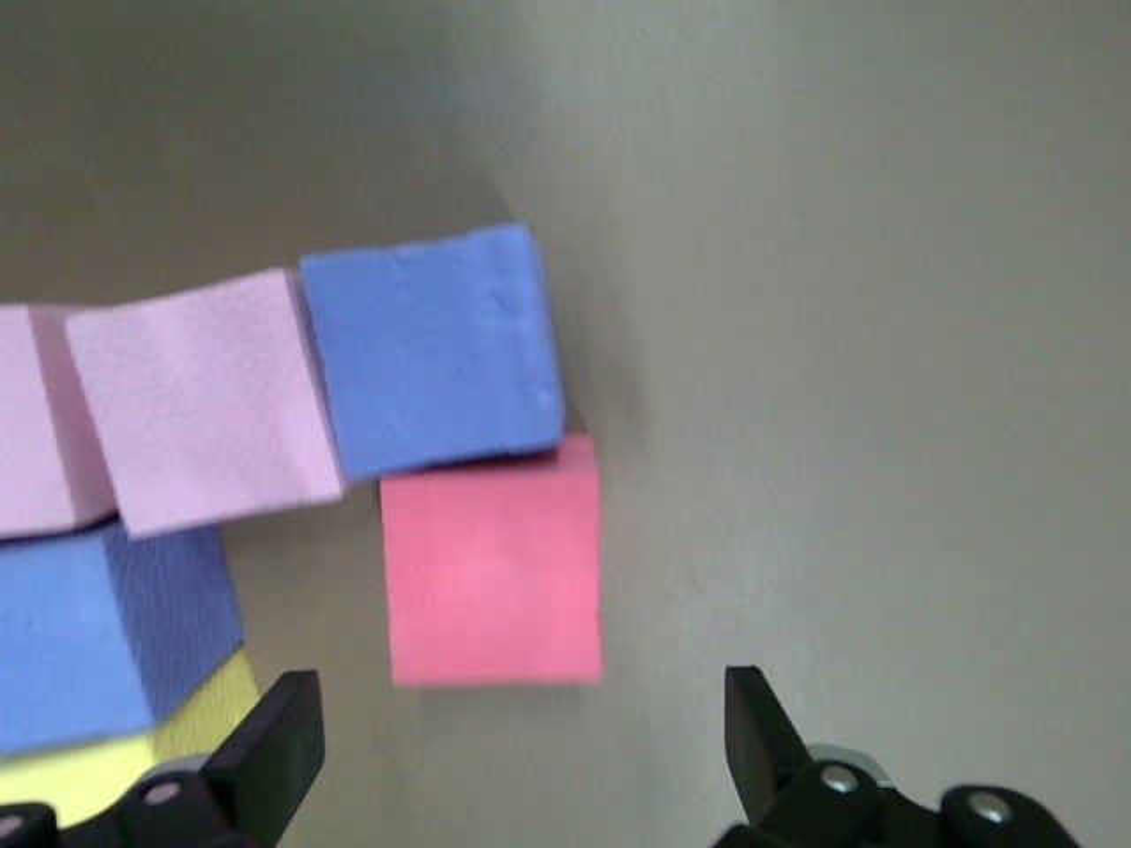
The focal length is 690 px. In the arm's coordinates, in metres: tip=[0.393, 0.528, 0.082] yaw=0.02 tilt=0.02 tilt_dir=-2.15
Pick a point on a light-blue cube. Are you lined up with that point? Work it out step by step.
Light-blue cube: pixel (433, 331)
Going straight down, the gripper lands at: (530, 637)
Offset right in the image ≈ -0.023 m
Offset up in the image ≈ 0.082 m
Image right, in the arm's axes = (cos(yaw), sin(yaw)) = (cos(0.02), sin(0.02)) = (1.000, 0.020)
Image up, in the arm's axes = (-sin(yaw), cos(yaw)) = (-0.020, 1.000)
Move = offset right * image right + offset up * image up = -0.023 * (1.000, 0.020) + 0.082 * (-0.020, 1.000) = (-0.025, 0.082) m
Goal = tip + move = (0.393, 0.528) + (-0.025, 0.082) = (0.368, 0.610) m
Distance to move = sqrt((-0.025)^2 + 0.082^2) = 0.086 m
Lined up (within 0.02 m)? 0.086 >= 0.02, so no
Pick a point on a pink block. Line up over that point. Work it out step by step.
Pink block: pixel (492, 543)
Going straight down, the gripper lands at: (530, 637)
Offset right in the image ≈ -0.009 m
Offset up in the image ≈ 0.026 m
Image right, in the arm's axes = (cos(yaw), sin(yaw)) = (cos(0.02), sin(0.02)) = (1.000, 0.020)
Image up, in the arm's axes = (-sin(yaw), cos(yaw)) = (-0.020, 1.000)
Move = offset right * image right + offset up * image up = -0.009 * (1.000, 0.020) + 0.026 * (-0.020, 1.000) = (-0.010, 0.026) m
Goal = tip + move = (0.393, 0.528) + (-0.010, 0.026) = (0.383, 0.554) m
Distance to move = sqrt((-0.010)^2 + 0.026^2) = 0.028 m
Lined up before moving (within 0.02 m)? 0.028 >= 0.02, so no
